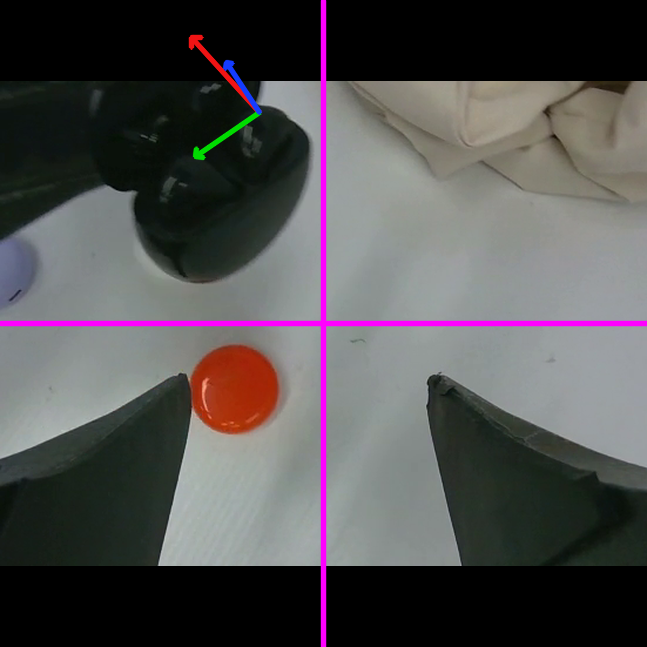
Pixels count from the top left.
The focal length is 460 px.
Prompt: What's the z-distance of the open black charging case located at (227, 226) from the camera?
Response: 0.099 m.

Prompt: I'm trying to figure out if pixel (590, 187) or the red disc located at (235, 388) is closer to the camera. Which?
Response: The red disc located at (235, 388) is in front.

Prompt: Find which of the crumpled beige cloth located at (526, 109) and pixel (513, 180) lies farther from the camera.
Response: Pixel (513, 180) is the farther one.

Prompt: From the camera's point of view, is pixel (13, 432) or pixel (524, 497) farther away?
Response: It would be pixel (13, 432).

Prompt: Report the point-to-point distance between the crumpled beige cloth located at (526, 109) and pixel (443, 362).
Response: Just about 0.147 m.

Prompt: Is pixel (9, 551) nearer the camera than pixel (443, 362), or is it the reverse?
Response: Pixel (9, 551) is the nearer one.

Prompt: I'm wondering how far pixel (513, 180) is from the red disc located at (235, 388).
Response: The distance is about 0.229 m.

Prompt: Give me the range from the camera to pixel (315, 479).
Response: It's 0.257 m away.

